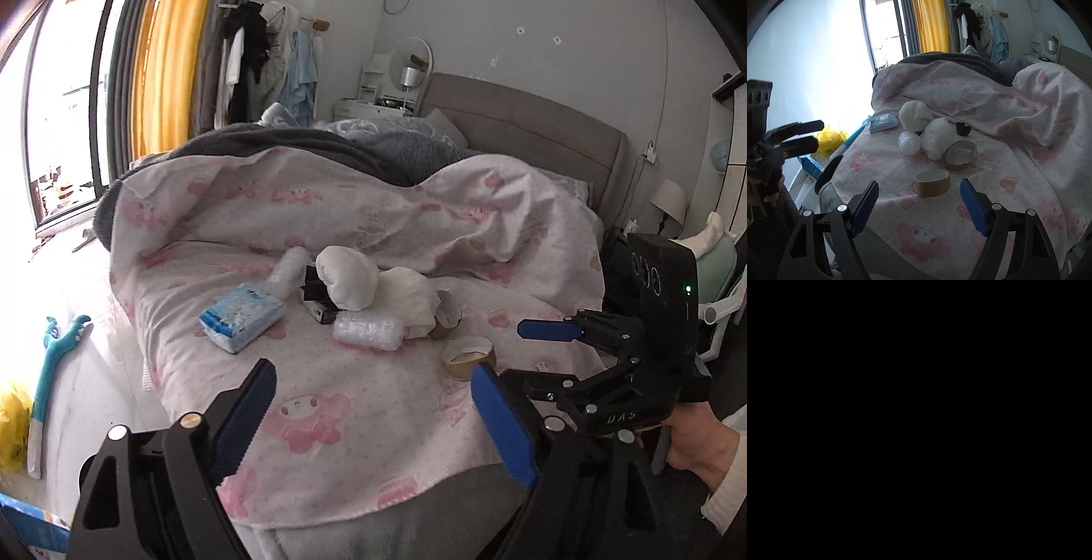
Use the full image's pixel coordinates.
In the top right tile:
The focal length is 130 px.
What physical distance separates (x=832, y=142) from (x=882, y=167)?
1.00 metres

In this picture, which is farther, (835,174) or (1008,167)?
(835,174)

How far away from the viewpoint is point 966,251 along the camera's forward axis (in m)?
0.11

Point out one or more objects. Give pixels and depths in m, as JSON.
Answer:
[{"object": "pink-printed quilt", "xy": [1016, 150], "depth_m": 0.213}, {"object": "torn brown paper cup", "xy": [932, 182], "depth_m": 0.141}]

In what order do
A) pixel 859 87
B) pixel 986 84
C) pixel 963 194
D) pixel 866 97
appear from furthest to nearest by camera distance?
pixel 866 97 → pixel 859 87 → pixel 986 84 → pixel 963 194

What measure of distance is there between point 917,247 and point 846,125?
1.55 meters

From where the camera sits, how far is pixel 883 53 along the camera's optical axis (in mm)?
2106

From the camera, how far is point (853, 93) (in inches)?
62.00

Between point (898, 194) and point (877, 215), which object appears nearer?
point (877, 215)

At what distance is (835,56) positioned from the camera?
1083 millimetres

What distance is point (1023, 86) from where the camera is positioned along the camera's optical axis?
20.8 centimetres

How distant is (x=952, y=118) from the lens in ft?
1.06

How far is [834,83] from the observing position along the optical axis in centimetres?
117.7

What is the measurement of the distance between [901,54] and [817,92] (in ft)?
5.45

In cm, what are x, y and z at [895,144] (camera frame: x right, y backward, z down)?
(-4.7, -26.4, -0.1)

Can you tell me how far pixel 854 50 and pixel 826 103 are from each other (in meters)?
1.03

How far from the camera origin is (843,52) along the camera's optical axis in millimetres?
1193

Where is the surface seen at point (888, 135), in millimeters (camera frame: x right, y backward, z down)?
(-68, -293, -23)
